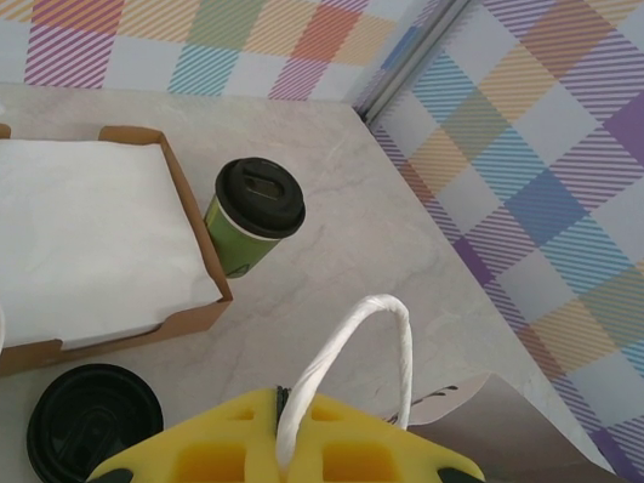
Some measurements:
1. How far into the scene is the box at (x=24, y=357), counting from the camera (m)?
0.337 m
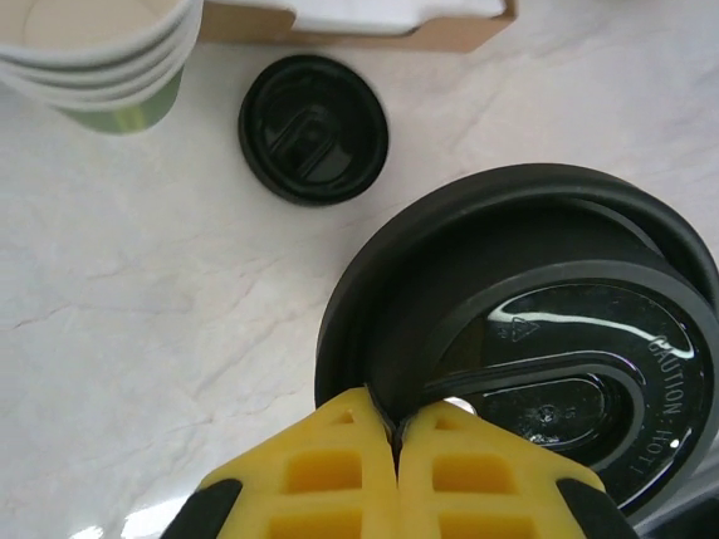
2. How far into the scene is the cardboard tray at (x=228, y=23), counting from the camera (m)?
0.276 m
